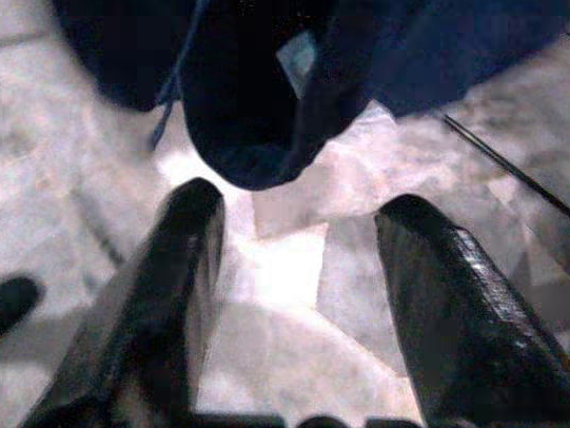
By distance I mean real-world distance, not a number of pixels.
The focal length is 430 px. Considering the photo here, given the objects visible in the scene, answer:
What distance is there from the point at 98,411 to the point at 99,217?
2.275 feet

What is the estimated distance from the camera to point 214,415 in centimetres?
6.1

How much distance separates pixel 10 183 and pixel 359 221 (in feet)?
2.022

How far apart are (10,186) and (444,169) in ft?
2.761

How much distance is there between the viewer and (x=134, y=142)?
0.772 meters

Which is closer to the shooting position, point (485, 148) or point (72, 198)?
point (72, 198)

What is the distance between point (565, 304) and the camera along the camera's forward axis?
0.880 m

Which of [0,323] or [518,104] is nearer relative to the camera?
[0,323]

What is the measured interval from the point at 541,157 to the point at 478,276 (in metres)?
1.147

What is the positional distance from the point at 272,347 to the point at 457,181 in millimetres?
543

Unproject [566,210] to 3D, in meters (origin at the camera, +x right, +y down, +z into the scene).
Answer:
(0.617, -0.009, 0.958)

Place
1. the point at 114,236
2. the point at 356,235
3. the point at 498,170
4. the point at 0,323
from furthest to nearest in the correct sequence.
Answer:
the point at 498,170 > the point at 356,235 > the point at 114,236 > the point at 0,323

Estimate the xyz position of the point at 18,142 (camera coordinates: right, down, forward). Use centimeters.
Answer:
(-46.0, -12.2, 71.8)

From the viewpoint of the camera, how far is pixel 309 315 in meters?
0.732

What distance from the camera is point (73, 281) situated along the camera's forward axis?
64.9 cm

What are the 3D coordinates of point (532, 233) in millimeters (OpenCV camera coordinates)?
(527, 41, 929)

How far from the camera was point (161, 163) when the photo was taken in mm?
770

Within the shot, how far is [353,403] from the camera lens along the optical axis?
69.3 cm

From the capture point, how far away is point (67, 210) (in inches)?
27.19

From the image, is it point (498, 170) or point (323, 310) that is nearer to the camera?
point (323, 310)

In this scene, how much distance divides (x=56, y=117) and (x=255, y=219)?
40.6cm

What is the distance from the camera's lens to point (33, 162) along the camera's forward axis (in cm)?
71.0

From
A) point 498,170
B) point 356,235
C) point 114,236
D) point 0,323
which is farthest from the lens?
point 498,170
